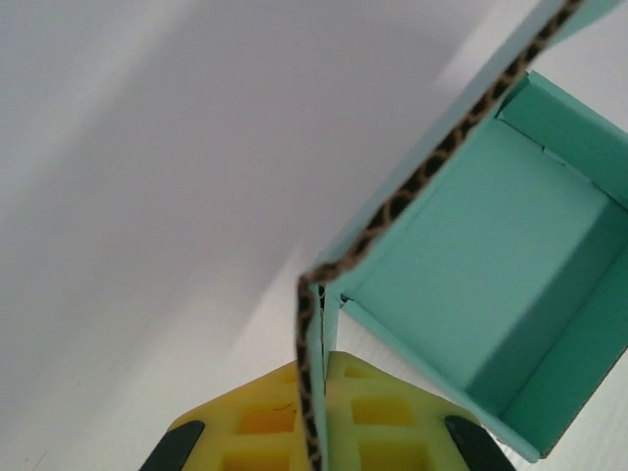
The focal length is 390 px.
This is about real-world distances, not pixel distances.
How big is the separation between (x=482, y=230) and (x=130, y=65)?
0.732ft

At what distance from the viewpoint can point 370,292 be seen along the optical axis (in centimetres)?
20.8

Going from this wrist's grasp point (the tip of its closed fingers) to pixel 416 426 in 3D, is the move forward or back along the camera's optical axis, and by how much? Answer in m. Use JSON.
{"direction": "back", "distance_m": 0.031}

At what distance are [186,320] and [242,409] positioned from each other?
148mm

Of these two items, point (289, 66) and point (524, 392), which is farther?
point (289, 66)

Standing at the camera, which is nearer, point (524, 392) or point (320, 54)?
point (524, 392)

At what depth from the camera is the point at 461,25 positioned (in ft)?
0.769

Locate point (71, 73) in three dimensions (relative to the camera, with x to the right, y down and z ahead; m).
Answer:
(-0.140, -0.095, 0.222)

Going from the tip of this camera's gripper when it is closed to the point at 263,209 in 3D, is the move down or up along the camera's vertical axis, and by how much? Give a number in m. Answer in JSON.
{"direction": "up", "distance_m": 0.049}

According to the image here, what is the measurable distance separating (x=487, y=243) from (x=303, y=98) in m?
0.133

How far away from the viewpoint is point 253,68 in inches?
8.91

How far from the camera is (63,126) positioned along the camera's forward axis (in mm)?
218

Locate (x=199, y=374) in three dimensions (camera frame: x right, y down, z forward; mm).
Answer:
(-59, 73, 203)

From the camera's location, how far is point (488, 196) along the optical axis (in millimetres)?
215

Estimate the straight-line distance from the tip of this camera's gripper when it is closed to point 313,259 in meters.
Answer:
0.121

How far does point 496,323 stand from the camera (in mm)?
206

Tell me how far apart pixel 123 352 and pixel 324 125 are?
167 millimetres

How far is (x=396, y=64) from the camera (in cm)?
23.0

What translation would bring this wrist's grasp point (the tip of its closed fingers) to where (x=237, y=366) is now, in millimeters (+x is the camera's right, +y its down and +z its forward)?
(-41, 35, 111)

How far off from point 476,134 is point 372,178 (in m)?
0.065

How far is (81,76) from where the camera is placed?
0.728 feet

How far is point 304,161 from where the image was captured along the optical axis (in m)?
0.220

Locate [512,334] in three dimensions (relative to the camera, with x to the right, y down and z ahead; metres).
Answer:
(0.108, 0.053, 0.205)

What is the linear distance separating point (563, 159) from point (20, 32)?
32.3cm

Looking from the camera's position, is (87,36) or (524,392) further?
(87,36)
